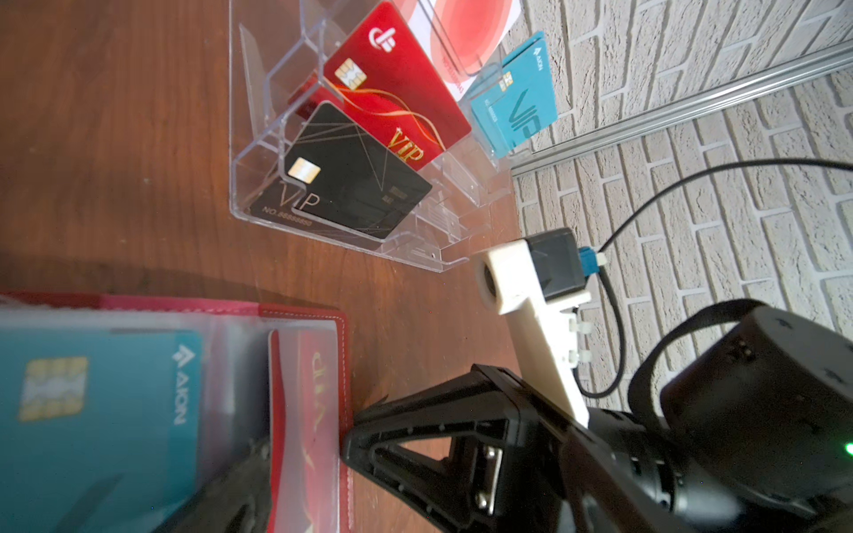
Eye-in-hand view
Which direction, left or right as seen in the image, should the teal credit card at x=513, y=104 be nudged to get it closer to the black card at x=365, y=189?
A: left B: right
A
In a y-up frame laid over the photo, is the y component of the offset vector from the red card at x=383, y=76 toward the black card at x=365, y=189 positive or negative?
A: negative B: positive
A
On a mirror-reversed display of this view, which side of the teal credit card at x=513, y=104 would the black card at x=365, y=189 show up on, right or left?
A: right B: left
A
